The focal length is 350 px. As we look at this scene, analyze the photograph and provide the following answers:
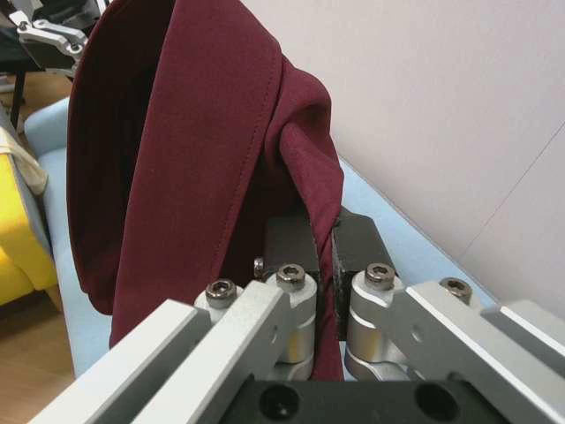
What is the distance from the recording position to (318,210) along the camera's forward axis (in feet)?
0.510

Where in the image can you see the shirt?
(195, 150)

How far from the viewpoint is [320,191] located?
0.159 m
